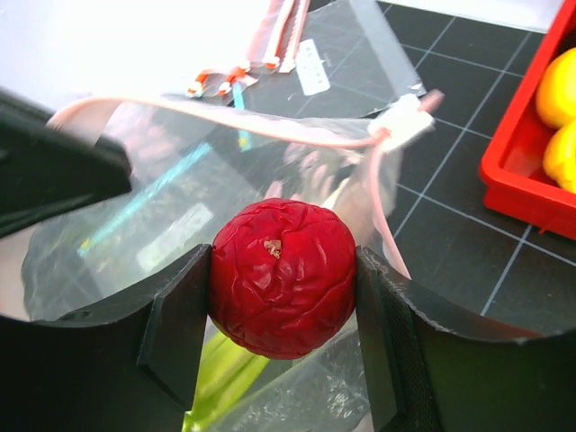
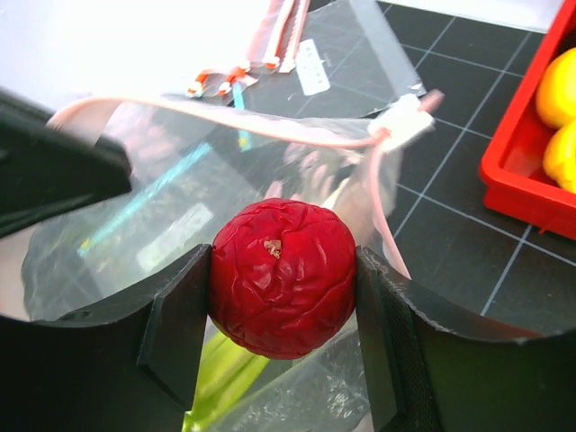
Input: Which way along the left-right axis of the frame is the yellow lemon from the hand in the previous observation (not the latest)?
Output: right
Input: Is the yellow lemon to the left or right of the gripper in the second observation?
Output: right
